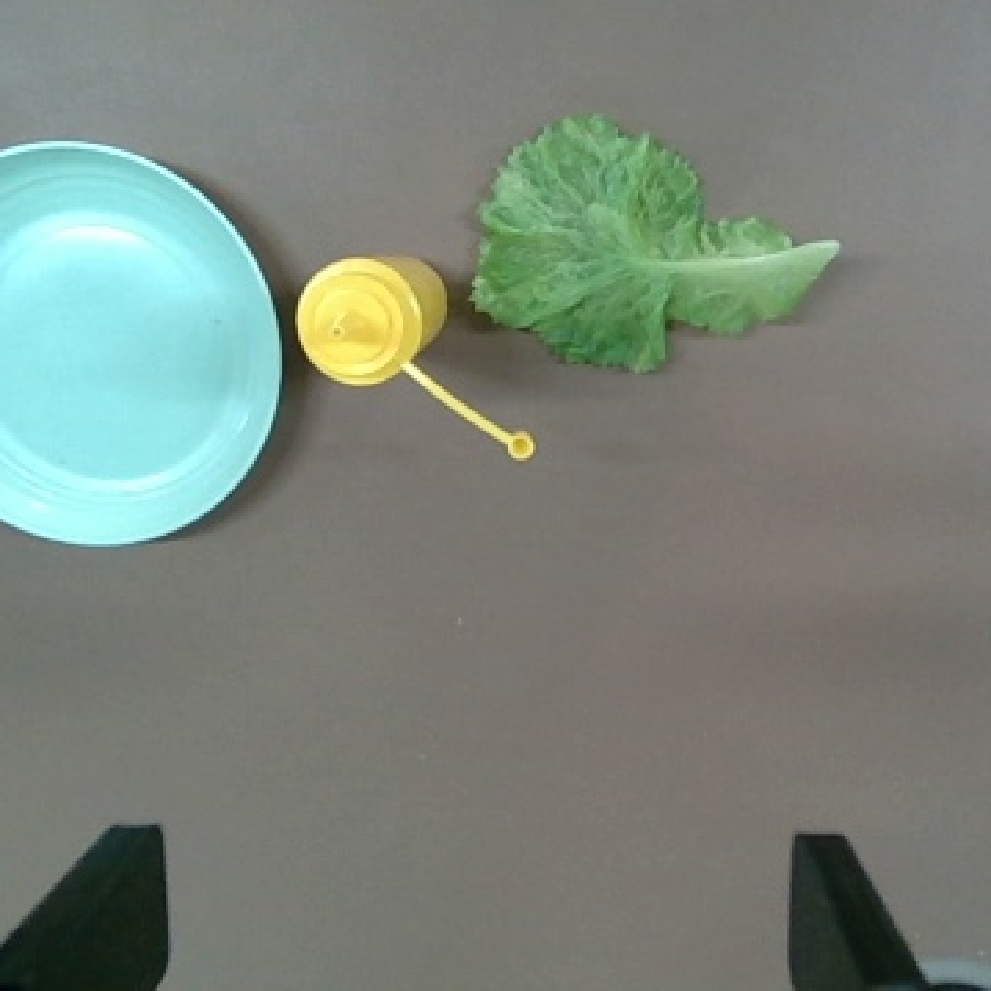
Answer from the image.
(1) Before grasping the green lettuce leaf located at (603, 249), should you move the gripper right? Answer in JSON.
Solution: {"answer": true}
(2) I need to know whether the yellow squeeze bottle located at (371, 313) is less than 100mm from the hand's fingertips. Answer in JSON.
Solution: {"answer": false}
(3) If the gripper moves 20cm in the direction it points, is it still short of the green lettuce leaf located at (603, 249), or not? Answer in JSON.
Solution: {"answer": true}
